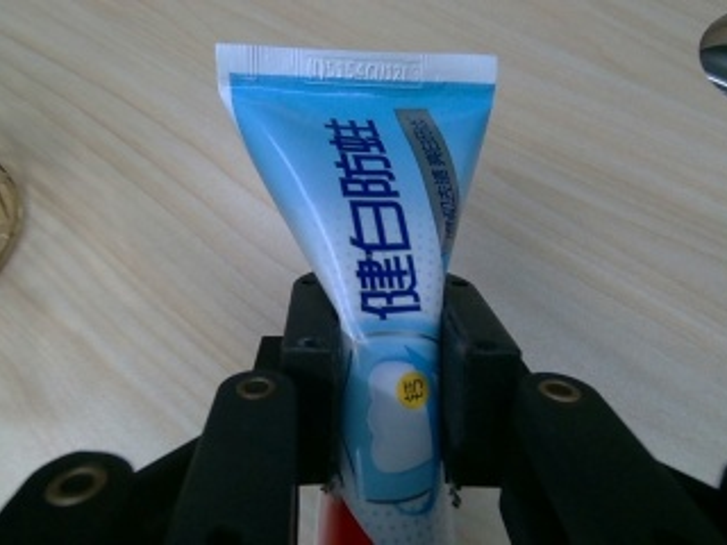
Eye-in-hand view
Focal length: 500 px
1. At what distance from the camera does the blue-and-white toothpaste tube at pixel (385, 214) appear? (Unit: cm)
8.6 centimetres
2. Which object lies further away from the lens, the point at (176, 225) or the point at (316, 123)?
The point at (176, 225)
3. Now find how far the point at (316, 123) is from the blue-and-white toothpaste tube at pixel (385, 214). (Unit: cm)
2.1 centimetres
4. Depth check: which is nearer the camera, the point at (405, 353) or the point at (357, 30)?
The point at (405, 353)
